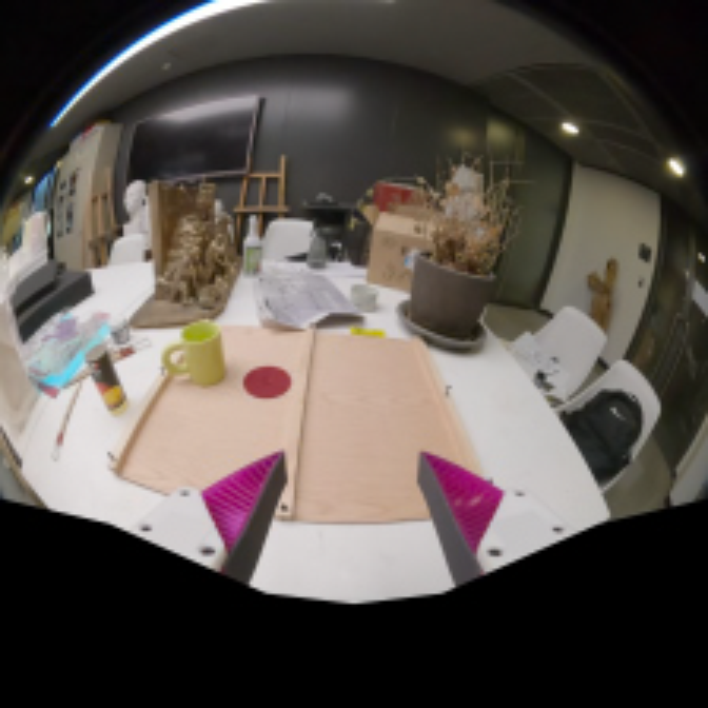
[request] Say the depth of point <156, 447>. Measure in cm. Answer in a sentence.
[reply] It's roughly 32.0 centimeters from the lens.
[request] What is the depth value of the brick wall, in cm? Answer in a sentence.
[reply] No brick wall in view, so I can't say.
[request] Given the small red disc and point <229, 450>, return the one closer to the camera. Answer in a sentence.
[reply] That would be point <229, 450>.
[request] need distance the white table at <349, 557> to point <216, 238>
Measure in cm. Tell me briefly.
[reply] 84.3 centimeters
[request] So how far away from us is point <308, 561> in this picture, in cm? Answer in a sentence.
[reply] The camera is 24.5 centimeters from point <308, 561>.
